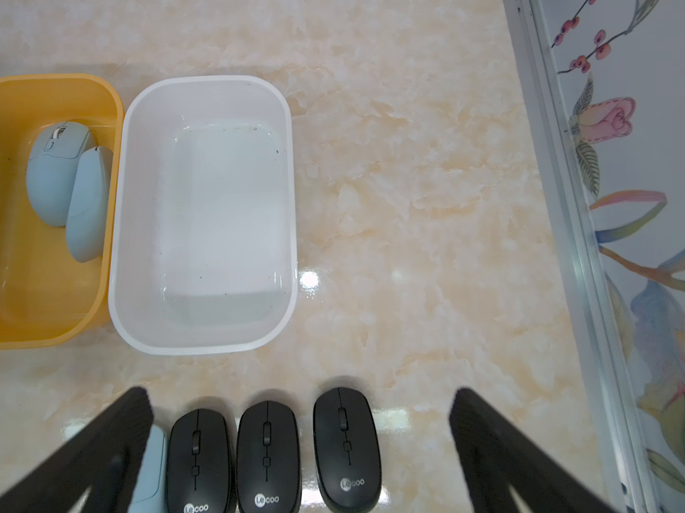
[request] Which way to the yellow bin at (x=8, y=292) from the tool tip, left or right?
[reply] Left
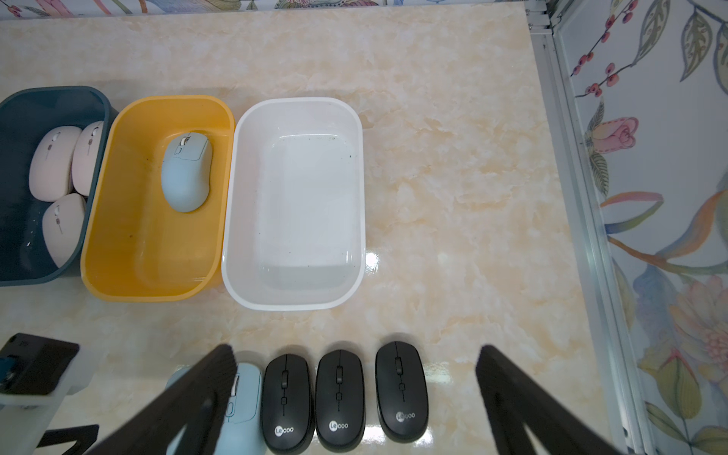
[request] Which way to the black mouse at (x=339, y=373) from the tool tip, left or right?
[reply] Left
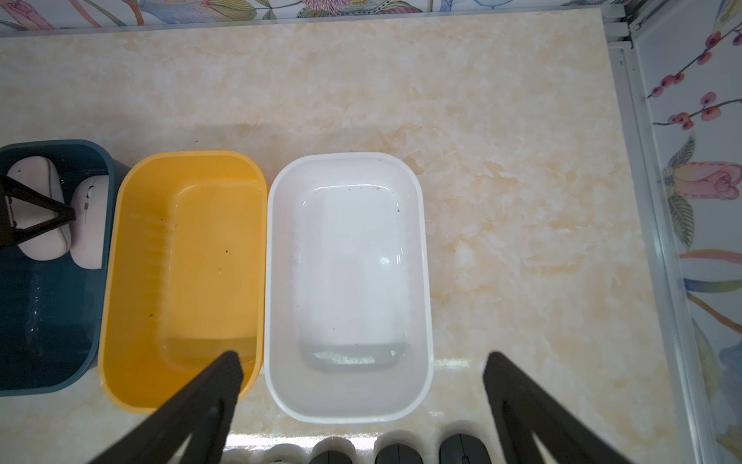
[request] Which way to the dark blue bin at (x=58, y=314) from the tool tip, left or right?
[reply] Left
